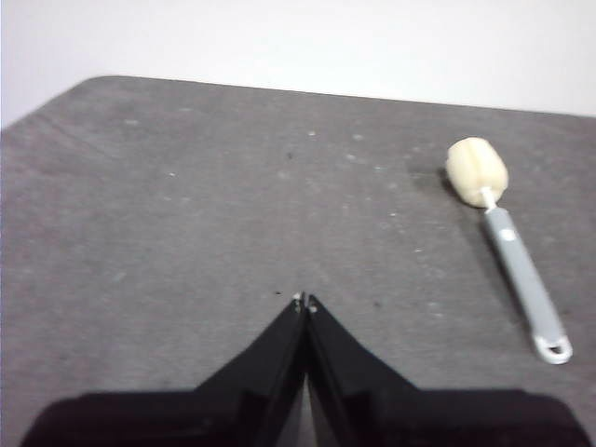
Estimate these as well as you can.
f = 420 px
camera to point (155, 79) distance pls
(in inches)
Roughly 28.1 in
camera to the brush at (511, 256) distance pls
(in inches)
Roughly 13.6 in
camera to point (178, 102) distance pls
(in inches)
Roughly 24.8 in
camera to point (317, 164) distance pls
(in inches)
Roughly 19.7 in
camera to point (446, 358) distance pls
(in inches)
Roughly 10.7 in
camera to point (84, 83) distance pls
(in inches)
Roughly 26.3 in
